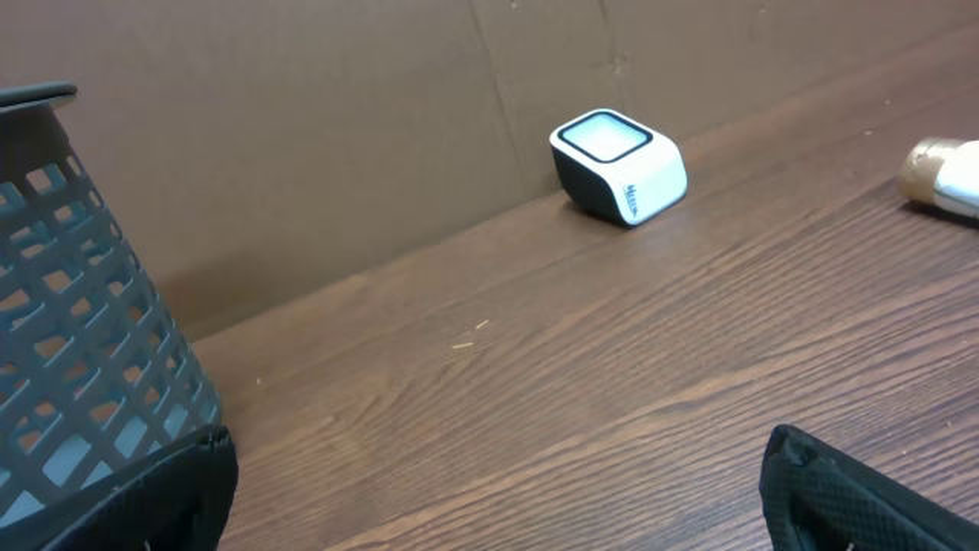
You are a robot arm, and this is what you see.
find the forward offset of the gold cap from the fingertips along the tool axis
29.0 cm
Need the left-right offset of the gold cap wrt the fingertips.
31.9 cm right
